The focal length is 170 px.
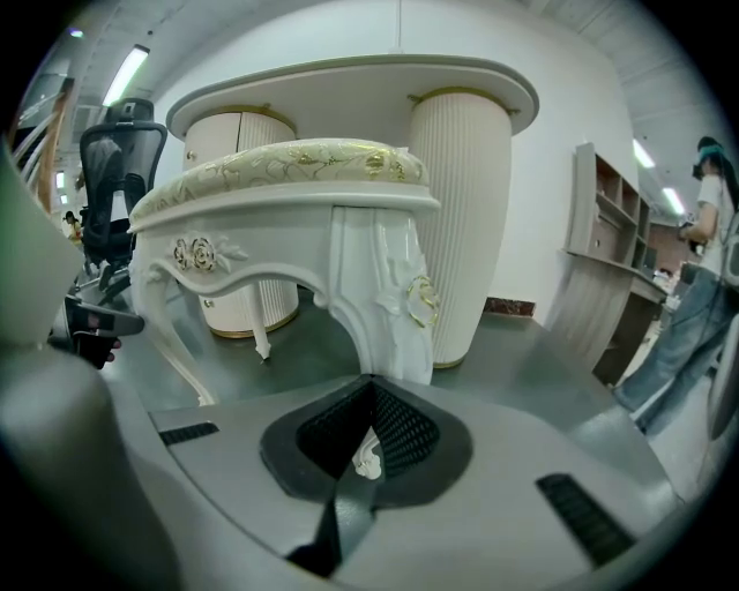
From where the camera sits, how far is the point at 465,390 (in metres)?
0.431

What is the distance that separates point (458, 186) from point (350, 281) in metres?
0.399

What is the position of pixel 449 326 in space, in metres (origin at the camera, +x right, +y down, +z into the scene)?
(0.218, 0.094, 0.451)

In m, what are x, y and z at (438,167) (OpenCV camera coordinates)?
(0.165, -0.302, 0.357)

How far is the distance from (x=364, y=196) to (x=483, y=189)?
0.396 m

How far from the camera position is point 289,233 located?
10.9 cm

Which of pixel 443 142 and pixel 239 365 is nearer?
pixel 443 142

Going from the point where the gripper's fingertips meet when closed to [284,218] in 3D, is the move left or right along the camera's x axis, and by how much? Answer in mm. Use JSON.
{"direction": "left", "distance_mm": 51}

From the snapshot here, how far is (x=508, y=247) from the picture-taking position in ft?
2.524

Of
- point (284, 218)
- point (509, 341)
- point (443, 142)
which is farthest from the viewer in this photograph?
point (509, 341)

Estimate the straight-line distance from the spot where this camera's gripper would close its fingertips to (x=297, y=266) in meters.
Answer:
0.083

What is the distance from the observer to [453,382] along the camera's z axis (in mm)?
456

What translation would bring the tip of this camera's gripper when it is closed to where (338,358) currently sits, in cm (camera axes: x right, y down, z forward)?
(-9.3, 15.7, 42.0)

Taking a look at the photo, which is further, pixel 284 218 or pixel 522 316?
pixel 522 316

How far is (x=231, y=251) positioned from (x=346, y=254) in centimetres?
9.1

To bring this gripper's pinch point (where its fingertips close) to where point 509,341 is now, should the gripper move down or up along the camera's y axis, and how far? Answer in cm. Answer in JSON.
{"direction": "down", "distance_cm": 16.2}

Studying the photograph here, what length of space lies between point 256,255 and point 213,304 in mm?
569

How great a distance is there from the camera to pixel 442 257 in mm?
413

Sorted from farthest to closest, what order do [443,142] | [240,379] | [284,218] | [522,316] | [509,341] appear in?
[522,316]
[509,341]
[240,379]
[443,142]
[284,218]

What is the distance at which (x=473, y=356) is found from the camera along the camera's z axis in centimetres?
54.9

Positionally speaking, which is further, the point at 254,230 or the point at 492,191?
the point at 492,191

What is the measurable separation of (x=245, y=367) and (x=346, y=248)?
0.567 m

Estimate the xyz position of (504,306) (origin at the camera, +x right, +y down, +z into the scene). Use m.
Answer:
(0.777, 0.085, 0.871)

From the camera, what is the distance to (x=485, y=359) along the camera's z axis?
1.744ft

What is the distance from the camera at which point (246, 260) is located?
11.3cm

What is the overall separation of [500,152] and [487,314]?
29.94 inches

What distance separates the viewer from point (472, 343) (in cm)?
61.0
